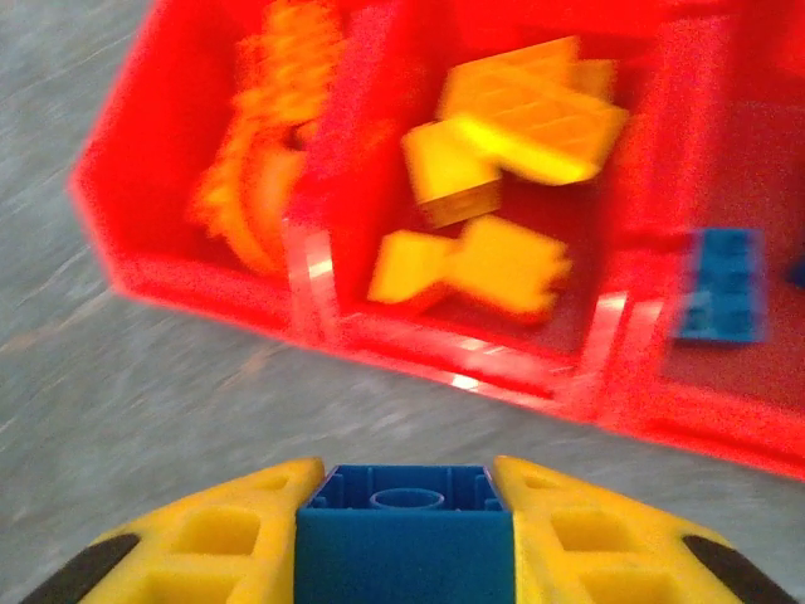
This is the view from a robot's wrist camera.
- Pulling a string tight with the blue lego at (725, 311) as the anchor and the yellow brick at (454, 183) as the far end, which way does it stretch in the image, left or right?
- Left
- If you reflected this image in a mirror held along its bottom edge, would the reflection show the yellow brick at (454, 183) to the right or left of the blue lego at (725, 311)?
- Left
